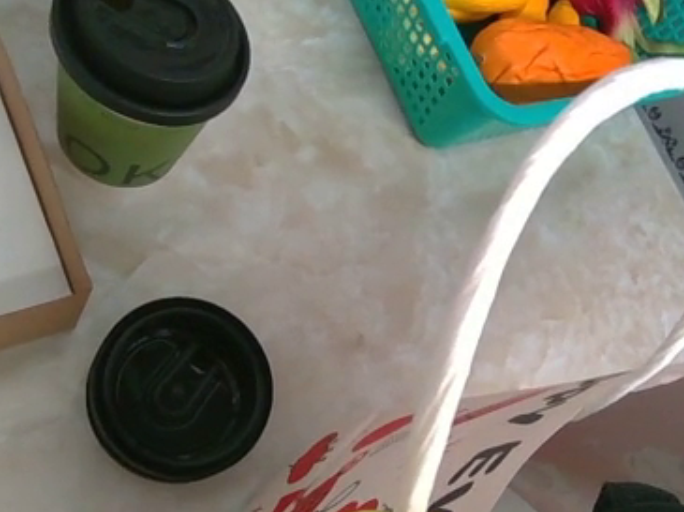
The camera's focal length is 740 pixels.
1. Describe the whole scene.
A pale, marbled surface holds a green cup with a black lid, and another round black lid is seen from above nearby. A teal basket with colorful items sits at the top right, and the edge of a brown box shows on the left. A printed bag with a white rope handle fills much of the lower right.
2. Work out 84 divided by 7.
It is 12.
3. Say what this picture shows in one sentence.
It shows a marbled surface with black-lidded cups, a teal basket of colorful items, part of a cardboard box and a printed bag with a white rope handle.
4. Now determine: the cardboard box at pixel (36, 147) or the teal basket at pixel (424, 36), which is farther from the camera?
teal basket
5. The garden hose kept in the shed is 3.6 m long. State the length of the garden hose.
The garden hose is 3.6 m long.
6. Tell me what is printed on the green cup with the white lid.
The lid is black, not white; the letters "OK" are visible.
